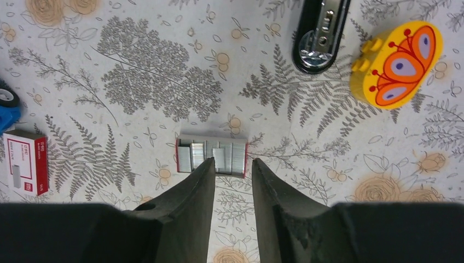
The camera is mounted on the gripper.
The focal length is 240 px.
The estimate for the length of the red-white box is 0.07 m.
The camera sees the blue toy car at a depth of 0.24 m.
The blue toy car at (x=10, y=113) and the red-white box at (x=24, y=143) are 0.03 m apart.
